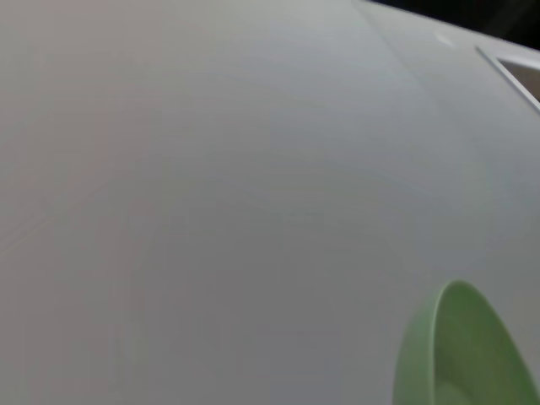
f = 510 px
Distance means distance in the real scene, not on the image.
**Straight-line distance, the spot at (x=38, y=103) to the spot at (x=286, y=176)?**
7 inches

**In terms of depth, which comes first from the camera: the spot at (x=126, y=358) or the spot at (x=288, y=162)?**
the spot at (x=126, y=358)

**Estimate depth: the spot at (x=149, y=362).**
10 inches

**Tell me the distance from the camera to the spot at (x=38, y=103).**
14 inches

